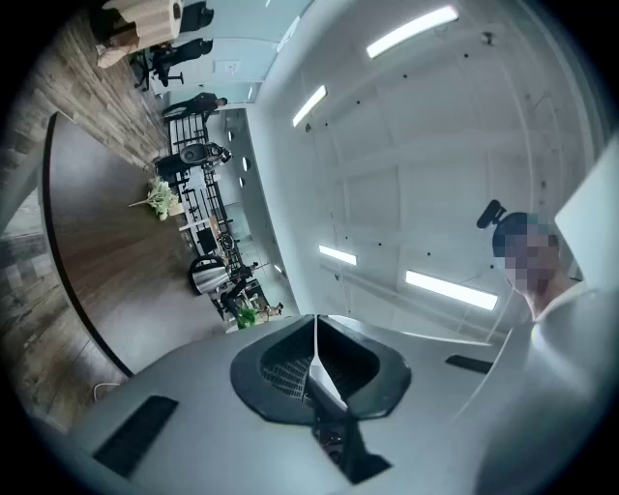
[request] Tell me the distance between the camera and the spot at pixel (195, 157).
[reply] about 1.77 m
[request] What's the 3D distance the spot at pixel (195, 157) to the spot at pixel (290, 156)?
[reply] about 2.68 m
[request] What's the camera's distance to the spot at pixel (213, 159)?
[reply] about 2.03 m
